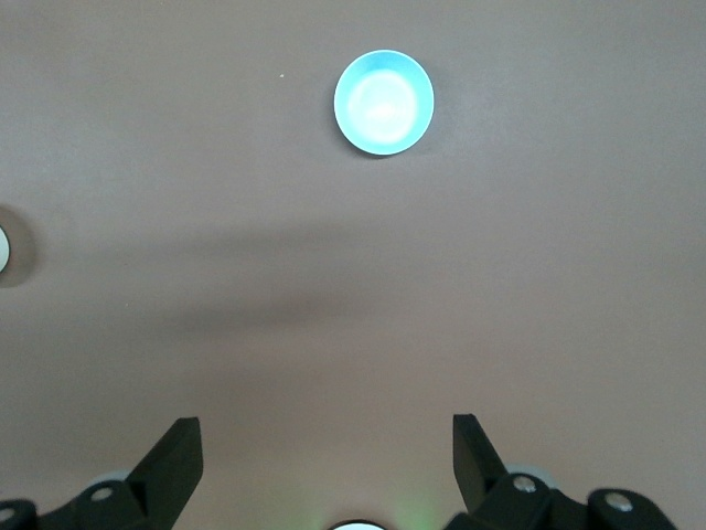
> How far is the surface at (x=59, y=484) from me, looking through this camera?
Roughly 67.9 cm.
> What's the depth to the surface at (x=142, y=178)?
That's 57.9 cm.
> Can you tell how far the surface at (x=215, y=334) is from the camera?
The depth is 62.3 cm.
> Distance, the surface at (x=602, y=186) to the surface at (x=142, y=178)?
Somewhere around 62.3 cm.
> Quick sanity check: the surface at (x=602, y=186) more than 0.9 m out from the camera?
no
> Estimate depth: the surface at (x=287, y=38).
Estimated at 53.9 cm.
